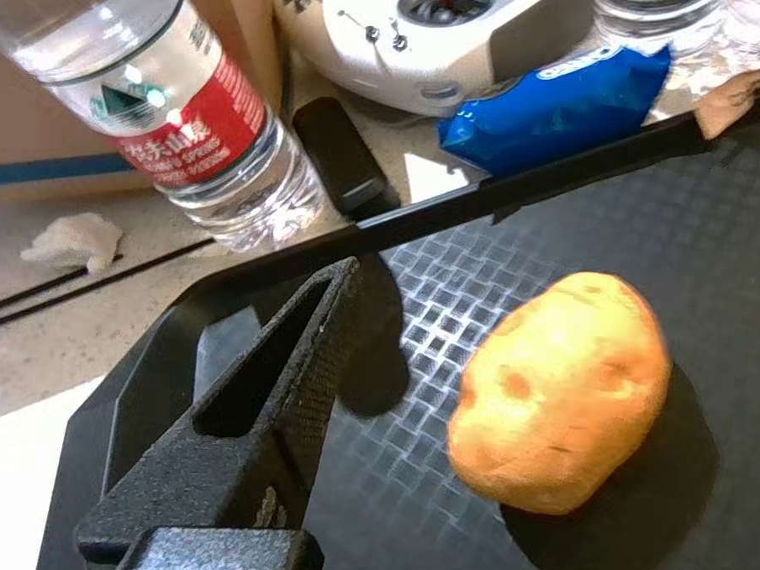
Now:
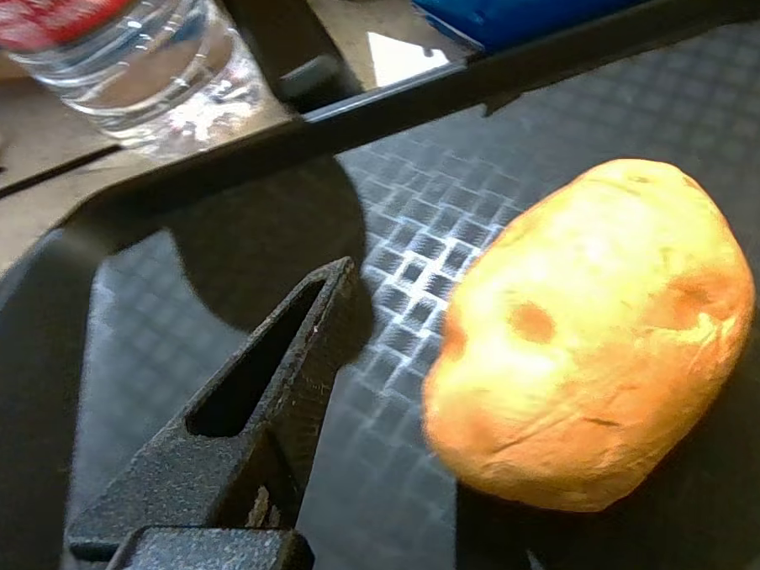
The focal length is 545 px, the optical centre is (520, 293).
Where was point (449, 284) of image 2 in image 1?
[464, 353]
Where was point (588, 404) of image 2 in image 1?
[550, 438]
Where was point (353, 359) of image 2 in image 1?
[393, 407]
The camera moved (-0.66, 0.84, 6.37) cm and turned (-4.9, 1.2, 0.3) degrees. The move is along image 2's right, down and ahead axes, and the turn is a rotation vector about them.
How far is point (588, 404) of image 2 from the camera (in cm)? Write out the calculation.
Match in image 1: (550, 438)
Lens distortion: small
Without the rotation = (550, 438) rotated by (4.9, -1.2, -0.3) degrees = (539, 389)
Disparity in x = 539 - 588 = -49 px
Pixels from centre = 539 - 520 = 19 px
Depth = (focal length × move right - pixels from centre × move ahead) / disparity = (545 × (-0.66) - 19 × 6.37) / (-49) = (-359.7 - 121.03) / (-49) = -480.73 / (-49) = 9.8 cm
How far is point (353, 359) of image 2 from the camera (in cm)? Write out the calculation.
Match in image 1: (393, 407)
Lens distortion: small
Without the rotation = (393, 407) rotated by (4.9, -1.2, -0.3) degrees = (383, 360)
Disparity in x = 383 - 353 = 30 px
Pixels from centre = 383 - 520 = -137 px
Depth = (focal length × move right - pixels from centre × move ahead) / disparity = (545 × (-0.66) - (-137) × 6.37) / 30 = (-359.7 - (-872.69)) / 30 = 512.99 / 30 = 17.1 cm
